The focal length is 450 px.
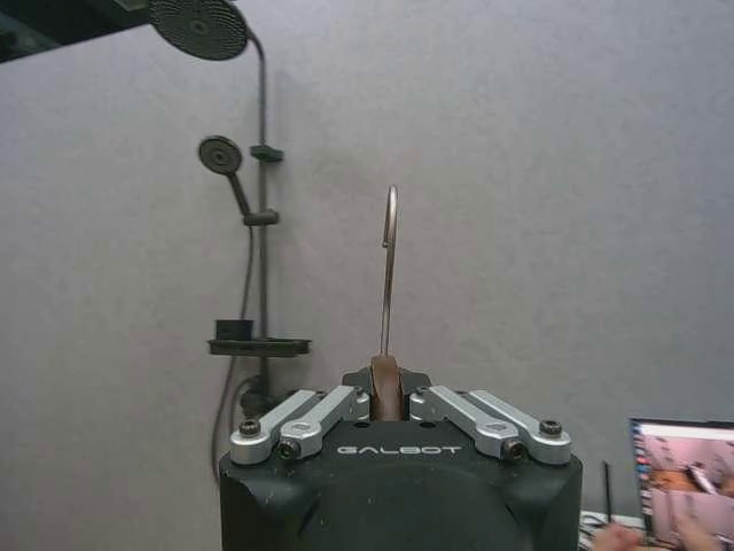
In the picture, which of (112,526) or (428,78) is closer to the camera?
(428,78)

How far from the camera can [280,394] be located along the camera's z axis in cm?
133.1

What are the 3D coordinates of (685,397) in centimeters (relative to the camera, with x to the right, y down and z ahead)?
(72.6, 26.5, 100.0)

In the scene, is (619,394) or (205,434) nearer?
(619,394)

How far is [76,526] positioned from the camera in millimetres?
1597

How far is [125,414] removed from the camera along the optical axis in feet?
5.03

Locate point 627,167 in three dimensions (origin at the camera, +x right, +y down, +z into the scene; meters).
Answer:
(0.623, -0.264, 1.044)

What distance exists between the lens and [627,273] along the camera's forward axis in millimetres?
1041

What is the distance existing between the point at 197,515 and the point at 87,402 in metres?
0.58

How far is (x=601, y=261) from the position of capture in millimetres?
1059

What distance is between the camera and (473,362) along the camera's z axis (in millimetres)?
1154

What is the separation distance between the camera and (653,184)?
3.368 ft

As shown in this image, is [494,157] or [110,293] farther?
[110,293]

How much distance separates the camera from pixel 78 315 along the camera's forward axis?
1.61 metres

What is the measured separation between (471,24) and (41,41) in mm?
4052

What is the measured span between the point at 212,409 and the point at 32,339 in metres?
0.85

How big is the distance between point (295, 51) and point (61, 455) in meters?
1.63
